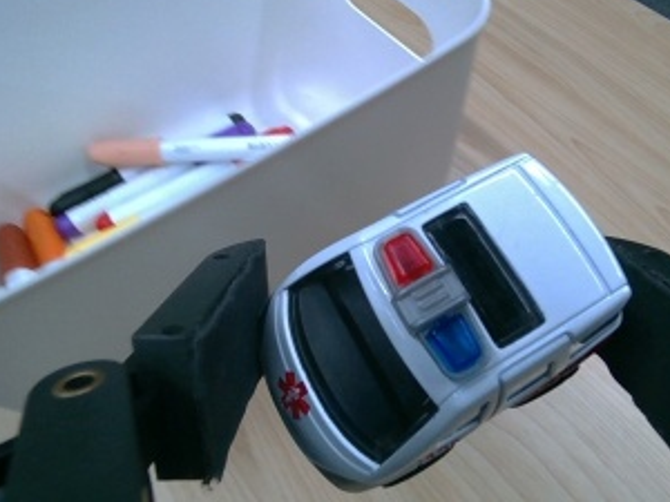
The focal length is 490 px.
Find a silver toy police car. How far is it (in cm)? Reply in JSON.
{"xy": [438, 315], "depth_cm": 7.5}
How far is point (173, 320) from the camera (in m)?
0.069
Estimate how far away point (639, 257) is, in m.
0.087
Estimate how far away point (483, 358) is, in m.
0.076
